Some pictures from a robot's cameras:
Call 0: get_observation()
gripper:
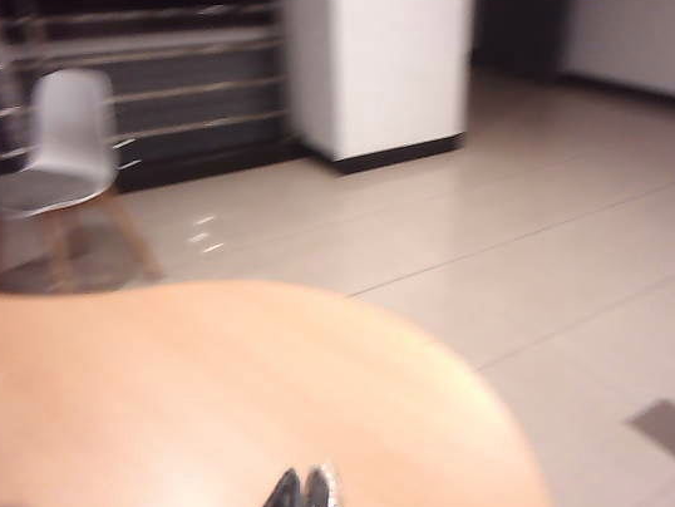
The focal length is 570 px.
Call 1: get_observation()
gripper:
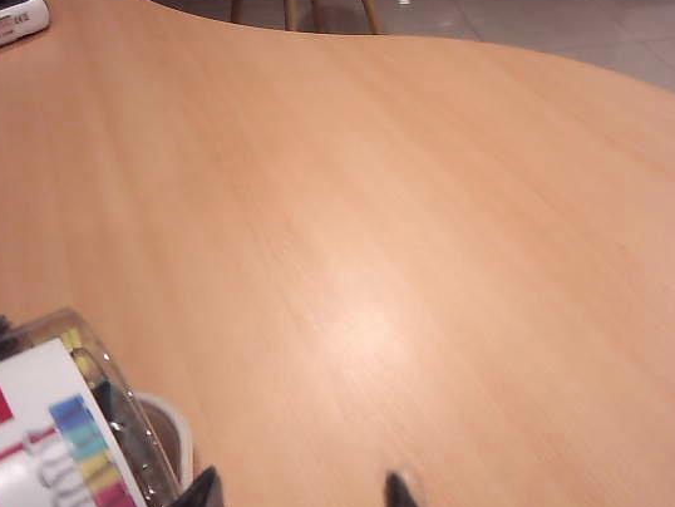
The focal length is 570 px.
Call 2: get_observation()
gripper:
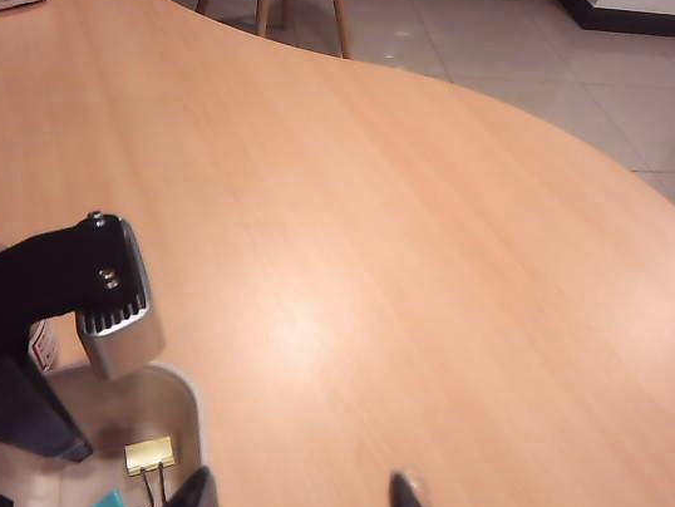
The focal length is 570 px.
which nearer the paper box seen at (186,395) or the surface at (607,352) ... the paper box seen at (186,395)
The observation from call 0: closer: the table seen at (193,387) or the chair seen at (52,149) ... the table
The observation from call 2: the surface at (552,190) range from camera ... 61 cm
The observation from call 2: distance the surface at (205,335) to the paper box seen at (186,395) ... 9 cm
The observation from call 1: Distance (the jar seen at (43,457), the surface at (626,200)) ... 44 cm
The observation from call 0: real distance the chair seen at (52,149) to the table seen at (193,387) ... 187 cm
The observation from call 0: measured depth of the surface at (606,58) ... 470 cm
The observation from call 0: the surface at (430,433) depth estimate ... 66 cm
